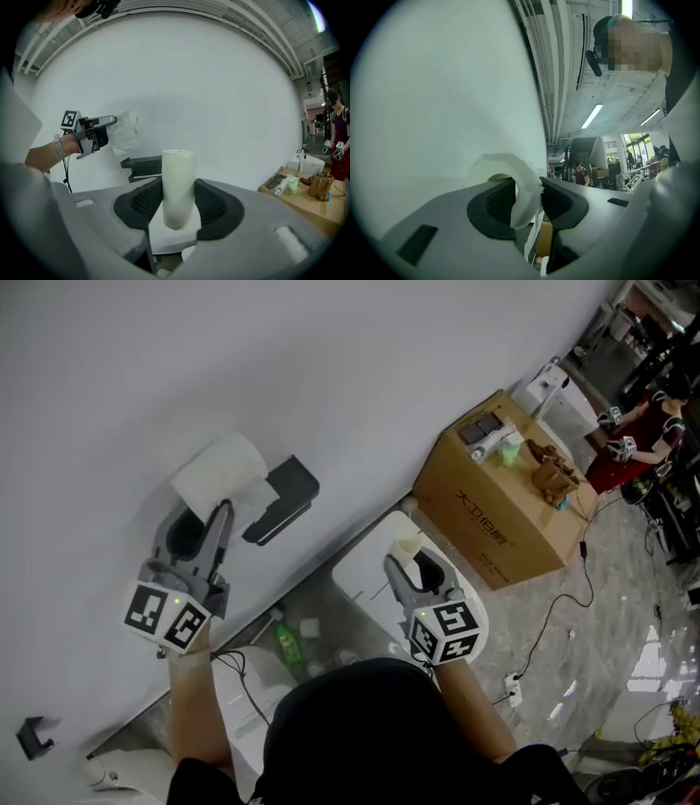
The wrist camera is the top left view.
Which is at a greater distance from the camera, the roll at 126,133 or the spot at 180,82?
spot at 180,82
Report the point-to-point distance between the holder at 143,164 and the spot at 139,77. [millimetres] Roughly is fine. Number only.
432
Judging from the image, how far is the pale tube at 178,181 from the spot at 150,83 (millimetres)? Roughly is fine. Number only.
450
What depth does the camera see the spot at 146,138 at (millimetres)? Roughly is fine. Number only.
362
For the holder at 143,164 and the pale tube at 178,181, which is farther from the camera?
holder
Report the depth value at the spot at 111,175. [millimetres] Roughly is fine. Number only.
341
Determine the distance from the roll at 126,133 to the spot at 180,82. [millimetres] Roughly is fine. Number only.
358
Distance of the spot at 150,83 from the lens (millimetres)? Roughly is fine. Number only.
368
